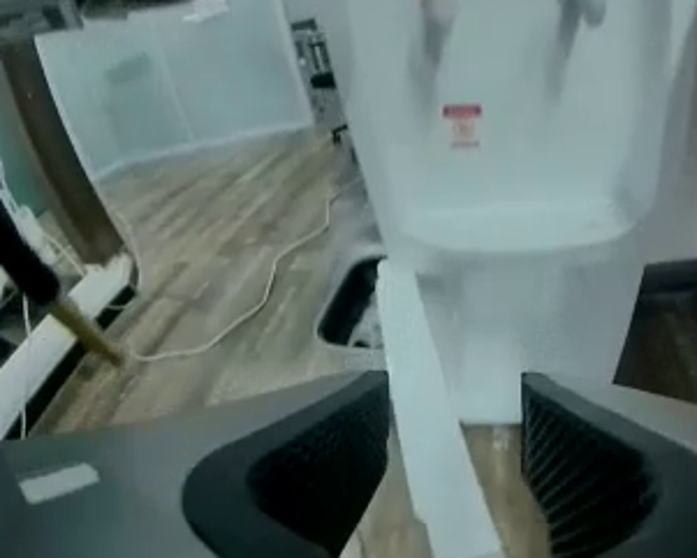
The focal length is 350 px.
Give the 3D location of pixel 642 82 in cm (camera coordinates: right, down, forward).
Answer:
(22.9, -15.0, 18.3)

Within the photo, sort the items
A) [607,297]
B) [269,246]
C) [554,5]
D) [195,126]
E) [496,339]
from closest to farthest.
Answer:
[554,5] < [607,297] < [496,339] < [269,246] < [195,126]

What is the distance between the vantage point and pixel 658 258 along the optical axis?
55.6 cm

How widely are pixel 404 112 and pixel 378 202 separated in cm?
8.7

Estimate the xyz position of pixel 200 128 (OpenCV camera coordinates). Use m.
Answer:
(-1.406, -1.284, 3.042)

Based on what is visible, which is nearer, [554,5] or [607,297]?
[554,5]

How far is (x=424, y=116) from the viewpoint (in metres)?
0.276

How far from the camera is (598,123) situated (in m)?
0.225

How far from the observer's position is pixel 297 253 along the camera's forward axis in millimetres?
1266

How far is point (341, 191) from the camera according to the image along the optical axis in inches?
62.11

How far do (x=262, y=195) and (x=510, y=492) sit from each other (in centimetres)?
165.1

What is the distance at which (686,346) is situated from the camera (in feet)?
1.649

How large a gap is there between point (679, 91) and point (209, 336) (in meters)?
1.131

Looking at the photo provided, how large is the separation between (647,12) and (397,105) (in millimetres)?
223

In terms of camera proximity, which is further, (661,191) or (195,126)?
(195,126)

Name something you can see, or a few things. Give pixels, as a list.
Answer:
- door (424, 362)

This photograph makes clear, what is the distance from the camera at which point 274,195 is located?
175.6 centimetres

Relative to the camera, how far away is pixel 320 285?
108.0 centimetres
